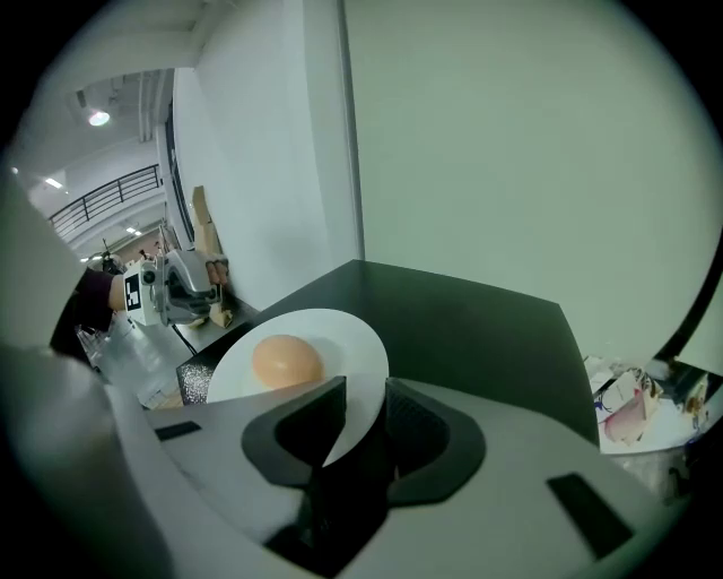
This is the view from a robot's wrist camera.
dist the point at <421, 223> to the point at <390, 199> (mm):
140
additional distance the point at <253, 281> beyond the point at <245, 234> (mm):
191
the point at <421, 223> depth from viewpoint (mm):
535
distance from camera to the point at <257, 192> (mm):
632
